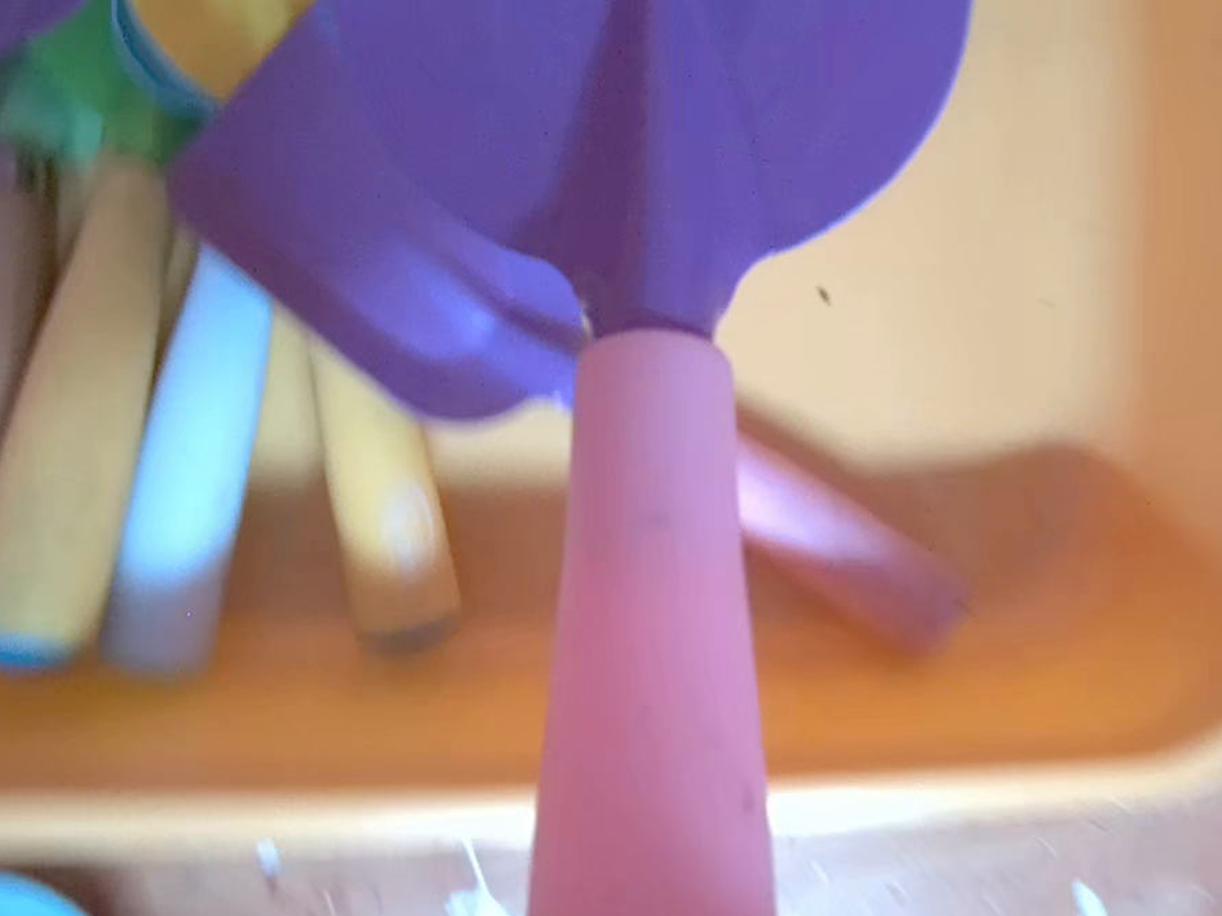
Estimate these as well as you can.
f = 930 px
how long is the yellow handle located at (43, 548)
A. 0.100 m B. 0.030 m C. 0.055 m D. 0.183 m

A

What's the depth to the yellow handle located at (43, 548)?
A. 0.318 m B. 0.178 m

B

